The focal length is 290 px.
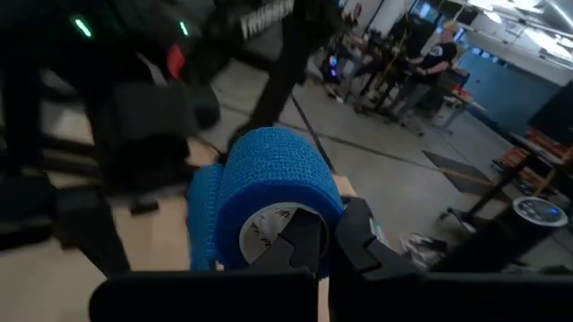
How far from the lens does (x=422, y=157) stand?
4.100m

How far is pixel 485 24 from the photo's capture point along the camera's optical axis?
182.23 inches

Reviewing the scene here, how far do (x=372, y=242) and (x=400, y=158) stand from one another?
3.901 m

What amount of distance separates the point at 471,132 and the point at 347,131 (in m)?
2.904

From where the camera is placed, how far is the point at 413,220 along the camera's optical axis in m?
2.606

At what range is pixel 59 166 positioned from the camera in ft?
1.586

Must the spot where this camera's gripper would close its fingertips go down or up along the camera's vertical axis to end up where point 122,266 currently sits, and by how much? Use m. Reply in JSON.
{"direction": "down", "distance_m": 0.046}

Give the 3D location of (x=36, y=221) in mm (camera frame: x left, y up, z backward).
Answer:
(143, -33, -162)

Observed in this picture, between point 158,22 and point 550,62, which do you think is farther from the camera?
point 550,62

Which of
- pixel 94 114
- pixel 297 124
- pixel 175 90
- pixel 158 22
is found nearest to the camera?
pixel 175 90

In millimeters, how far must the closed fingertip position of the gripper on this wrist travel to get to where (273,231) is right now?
19

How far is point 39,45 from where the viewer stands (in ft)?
0.538

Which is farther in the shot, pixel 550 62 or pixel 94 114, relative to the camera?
pixel 550 62

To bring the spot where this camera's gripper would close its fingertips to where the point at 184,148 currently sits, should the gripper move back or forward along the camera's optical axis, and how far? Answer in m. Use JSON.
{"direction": "forward", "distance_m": 0.096}

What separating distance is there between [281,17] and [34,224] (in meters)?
0.309

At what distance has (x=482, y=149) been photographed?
4.941 metres

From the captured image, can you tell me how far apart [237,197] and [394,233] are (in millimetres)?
2437

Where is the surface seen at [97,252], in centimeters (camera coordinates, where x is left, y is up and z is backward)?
(11.5, -5.4, -17.2)

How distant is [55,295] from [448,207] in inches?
131.77

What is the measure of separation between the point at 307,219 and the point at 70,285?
42.6 centimetres

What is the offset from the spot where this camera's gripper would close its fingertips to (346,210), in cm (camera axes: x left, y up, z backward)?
(-0.7, 0.3, 1.8)

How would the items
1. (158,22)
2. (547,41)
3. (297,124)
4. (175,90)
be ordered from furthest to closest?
(547,41) > (297,124) > (158,22) > (175,90)

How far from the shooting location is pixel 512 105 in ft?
14.581

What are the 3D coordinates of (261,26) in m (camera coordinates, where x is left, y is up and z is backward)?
(0.030, 0.152, -0.321)

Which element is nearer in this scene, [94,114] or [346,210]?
[346,210]

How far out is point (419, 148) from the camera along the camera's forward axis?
438.0cm

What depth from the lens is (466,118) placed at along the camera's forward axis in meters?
5.181
